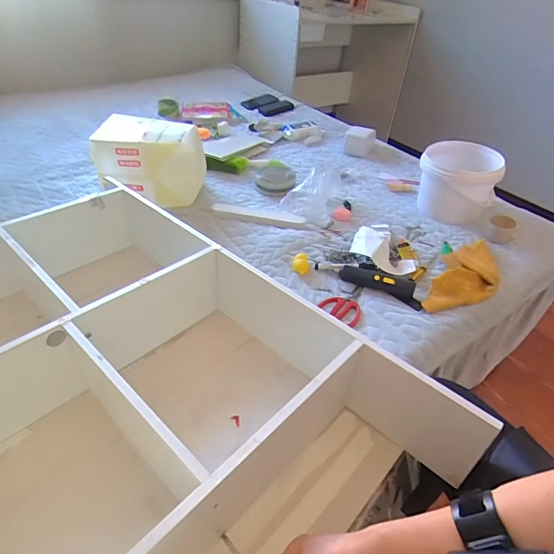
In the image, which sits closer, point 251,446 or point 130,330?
point 251,446

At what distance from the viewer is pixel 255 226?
3.298 ft

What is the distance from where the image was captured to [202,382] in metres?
0.653

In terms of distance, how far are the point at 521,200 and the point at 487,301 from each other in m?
1.374

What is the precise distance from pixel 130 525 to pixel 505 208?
3.785 ft

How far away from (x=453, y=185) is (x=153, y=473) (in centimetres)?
92.4

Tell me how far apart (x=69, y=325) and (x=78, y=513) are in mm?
236

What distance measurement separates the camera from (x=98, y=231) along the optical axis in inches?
34.14

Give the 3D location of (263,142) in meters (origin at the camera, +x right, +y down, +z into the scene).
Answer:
(-0.047, -0.483, 1.419)

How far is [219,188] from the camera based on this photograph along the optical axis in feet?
3.797

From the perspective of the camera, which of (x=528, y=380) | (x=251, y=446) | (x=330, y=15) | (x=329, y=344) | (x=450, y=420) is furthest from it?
(x=330, y=15)

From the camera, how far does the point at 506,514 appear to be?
314 mm

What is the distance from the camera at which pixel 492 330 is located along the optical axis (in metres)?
0.825

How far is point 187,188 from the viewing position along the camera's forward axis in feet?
3.376

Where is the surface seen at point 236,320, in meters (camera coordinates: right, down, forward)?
(-0.078, 0.084, 0.761)

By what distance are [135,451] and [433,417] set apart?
1.321 feet

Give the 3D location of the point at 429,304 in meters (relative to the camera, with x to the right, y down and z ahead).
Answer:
(0.310, 0.055, 0.804)

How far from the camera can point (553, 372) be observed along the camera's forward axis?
1255mm

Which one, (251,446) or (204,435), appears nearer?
(251,446)

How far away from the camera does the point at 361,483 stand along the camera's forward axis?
59.1 cm

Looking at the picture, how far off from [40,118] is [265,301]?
1.173 metres

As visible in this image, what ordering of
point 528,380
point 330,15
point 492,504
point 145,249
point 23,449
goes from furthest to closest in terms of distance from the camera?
point 330,15, point 528,380, point 145,249, point 23,449, point 492,504

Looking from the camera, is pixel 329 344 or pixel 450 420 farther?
pixel 329 344
